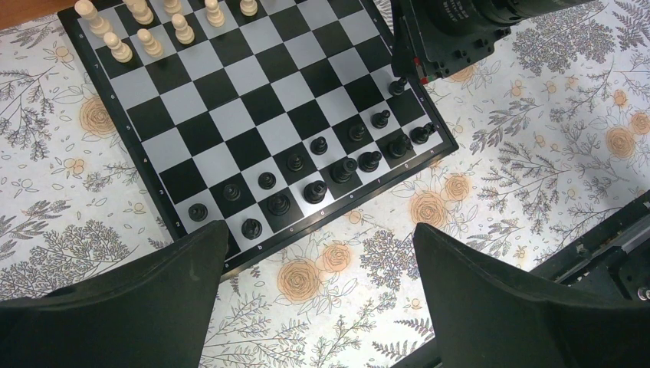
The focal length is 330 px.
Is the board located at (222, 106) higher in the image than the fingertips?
Yes.
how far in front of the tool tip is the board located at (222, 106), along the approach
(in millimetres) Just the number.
170
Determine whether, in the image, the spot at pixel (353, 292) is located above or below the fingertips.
Below.
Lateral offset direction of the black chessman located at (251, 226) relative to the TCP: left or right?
left
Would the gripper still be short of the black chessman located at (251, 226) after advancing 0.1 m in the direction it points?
No.
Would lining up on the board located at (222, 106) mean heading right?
No.
